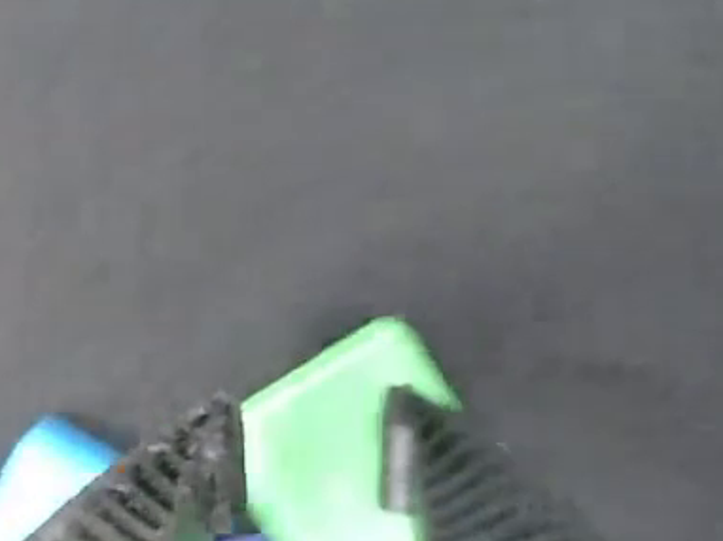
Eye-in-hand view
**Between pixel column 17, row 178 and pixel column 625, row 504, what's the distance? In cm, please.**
11.4 cm

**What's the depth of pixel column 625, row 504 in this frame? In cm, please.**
14.8 cm

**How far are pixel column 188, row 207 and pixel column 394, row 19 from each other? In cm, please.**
4.3 cm

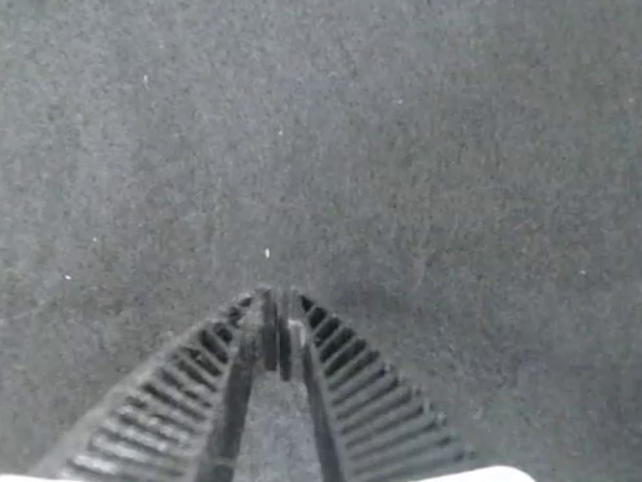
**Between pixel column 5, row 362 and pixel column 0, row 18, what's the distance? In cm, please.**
8.1 cm

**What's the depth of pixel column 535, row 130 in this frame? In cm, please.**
12.7 cm

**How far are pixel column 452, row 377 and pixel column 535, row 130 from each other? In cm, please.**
5.7 cm

